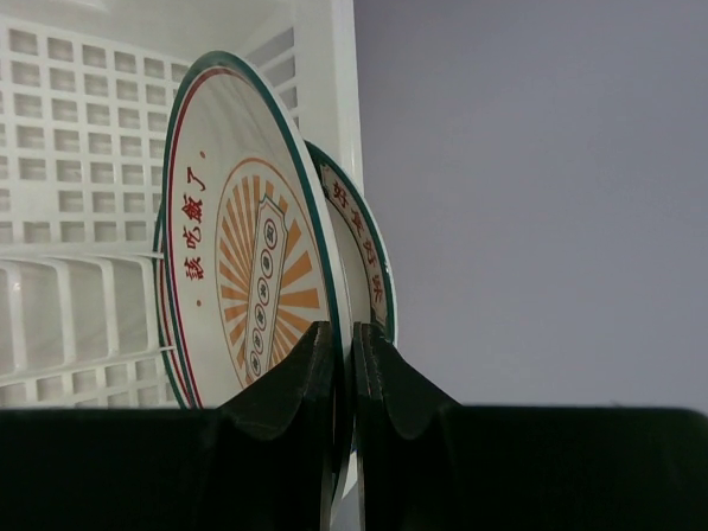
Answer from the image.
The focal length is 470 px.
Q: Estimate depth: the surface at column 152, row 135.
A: Approximately 33.3 cm.
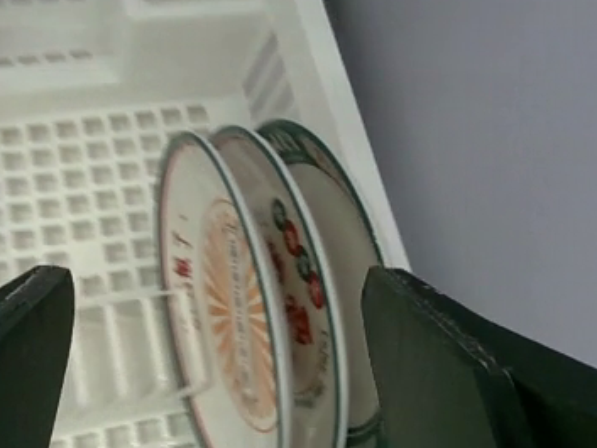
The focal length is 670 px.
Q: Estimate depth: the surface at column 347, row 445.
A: Approximately 30.4 cm.
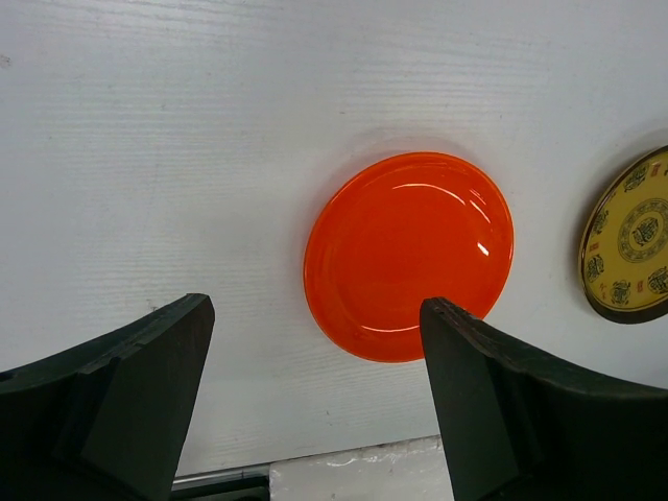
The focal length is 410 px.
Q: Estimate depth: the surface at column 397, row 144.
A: Approximately 25.9 cm.
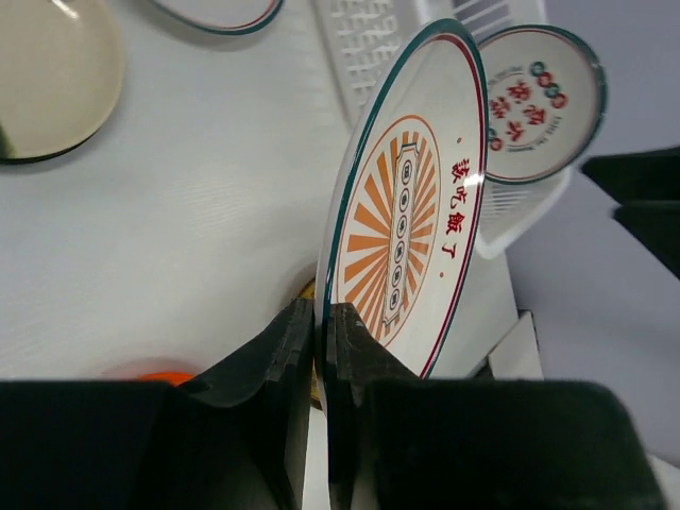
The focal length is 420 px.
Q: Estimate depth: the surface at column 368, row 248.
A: Approximately 18.0 cm.
